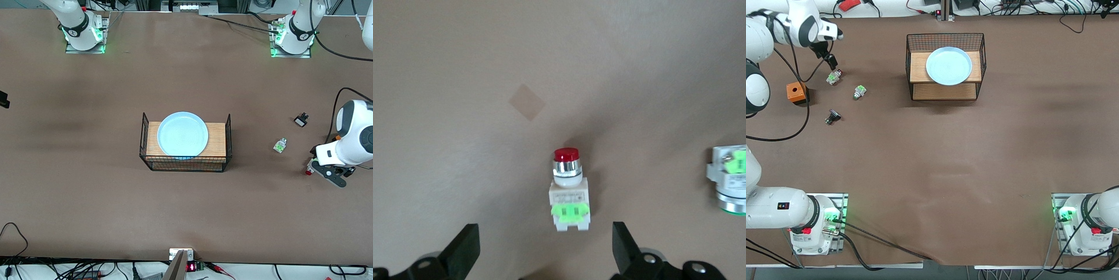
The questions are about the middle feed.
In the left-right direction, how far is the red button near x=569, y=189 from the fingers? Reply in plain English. Relative to the jaws, the side-to-side position of the red button near x=569, y=189 is 1.8 cm to the right.
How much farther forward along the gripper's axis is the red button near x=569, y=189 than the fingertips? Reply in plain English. In the pointing direction, the distance still to close between the jaws and the red button near x=569, y=189 is 4.9 cm.
